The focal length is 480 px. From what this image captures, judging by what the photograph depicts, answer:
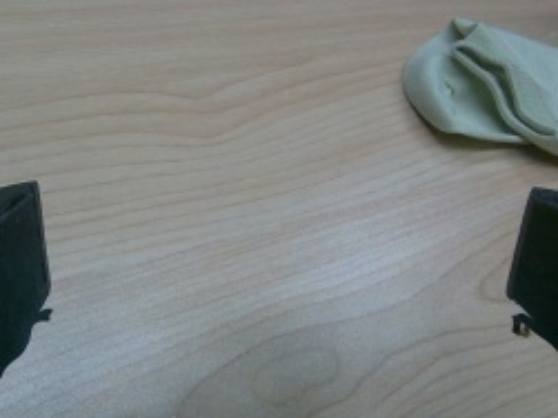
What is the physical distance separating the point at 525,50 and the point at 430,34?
0.167 ft

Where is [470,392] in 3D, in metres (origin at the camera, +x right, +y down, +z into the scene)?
(0.049, 0.048, 0.133)

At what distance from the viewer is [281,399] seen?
0.403 ft

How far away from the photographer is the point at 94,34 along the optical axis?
0.715 ft

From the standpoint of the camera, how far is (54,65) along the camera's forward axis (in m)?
0.197

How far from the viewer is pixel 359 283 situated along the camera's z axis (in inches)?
5.91

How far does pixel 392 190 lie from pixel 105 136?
108mm

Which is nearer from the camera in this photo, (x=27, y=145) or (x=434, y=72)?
(x=27, y=145)

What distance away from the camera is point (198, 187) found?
0.538 feet

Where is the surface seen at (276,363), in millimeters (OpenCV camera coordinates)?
(-1, 40, 128)

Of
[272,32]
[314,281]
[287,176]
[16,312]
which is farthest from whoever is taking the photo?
[272,32]

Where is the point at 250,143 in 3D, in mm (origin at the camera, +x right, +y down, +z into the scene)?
(-12, -25, 184)

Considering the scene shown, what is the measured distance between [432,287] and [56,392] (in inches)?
4.33

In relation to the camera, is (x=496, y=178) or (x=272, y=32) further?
(x=272, y=32)

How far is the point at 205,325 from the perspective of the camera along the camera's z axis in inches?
5.17

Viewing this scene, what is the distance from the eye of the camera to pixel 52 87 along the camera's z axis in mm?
187

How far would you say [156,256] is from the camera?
14.3 cm

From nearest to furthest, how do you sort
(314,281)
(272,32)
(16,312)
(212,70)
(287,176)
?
(16,312), (314,281), (287,176), (212,70), (272,32)

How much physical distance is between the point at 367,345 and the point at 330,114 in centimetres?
10.4

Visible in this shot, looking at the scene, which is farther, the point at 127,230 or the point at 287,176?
the point at 287,176

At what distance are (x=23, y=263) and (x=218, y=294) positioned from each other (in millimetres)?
68

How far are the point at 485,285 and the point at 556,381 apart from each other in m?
0.031

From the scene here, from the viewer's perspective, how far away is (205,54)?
221 millimetres
